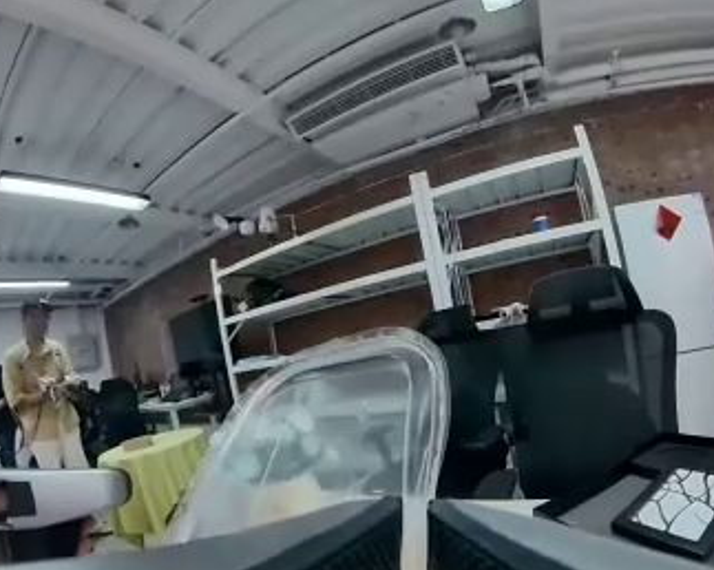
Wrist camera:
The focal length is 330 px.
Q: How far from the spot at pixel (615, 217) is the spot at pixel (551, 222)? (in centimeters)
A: The distance is about 67.3 cm.
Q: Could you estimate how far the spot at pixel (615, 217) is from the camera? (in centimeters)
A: About 143.0 cm.
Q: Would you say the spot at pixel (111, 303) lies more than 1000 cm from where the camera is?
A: no
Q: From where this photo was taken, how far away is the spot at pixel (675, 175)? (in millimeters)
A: Close to 1673 mm.
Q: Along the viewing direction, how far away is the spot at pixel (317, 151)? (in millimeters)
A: Around 2768 mm.
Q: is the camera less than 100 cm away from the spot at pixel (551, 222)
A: no
